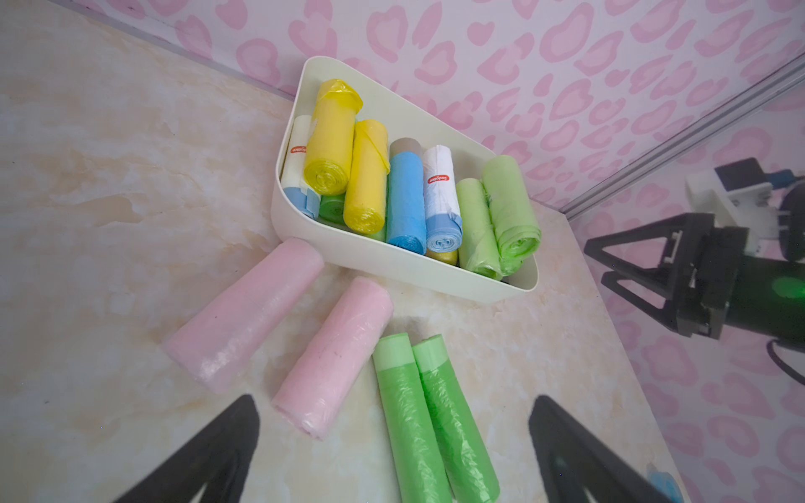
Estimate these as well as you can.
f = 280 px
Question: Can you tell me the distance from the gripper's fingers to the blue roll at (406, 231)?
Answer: 0.208 m.

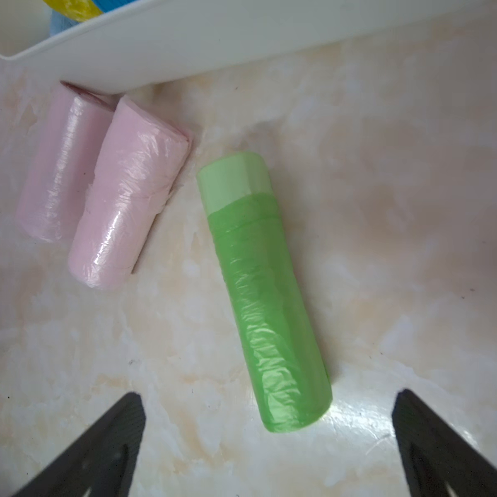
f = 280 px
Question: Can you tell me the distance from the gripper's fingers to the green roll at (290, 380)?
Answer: 0.057 m.

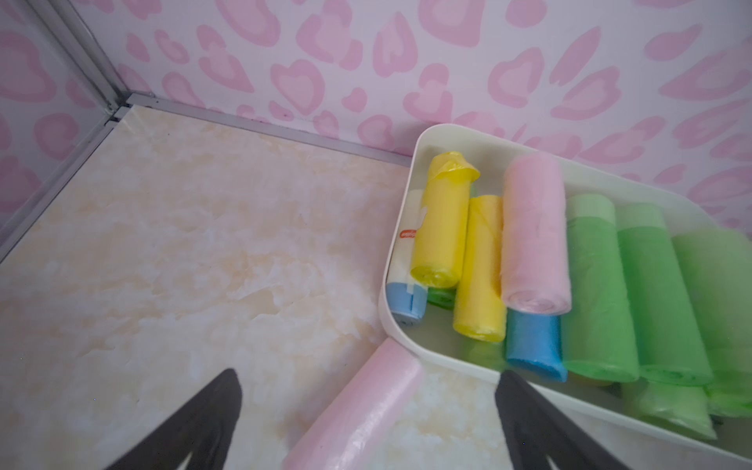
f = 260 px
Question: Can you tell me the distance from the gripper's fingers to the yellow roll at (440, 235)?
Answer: 0.168 m.

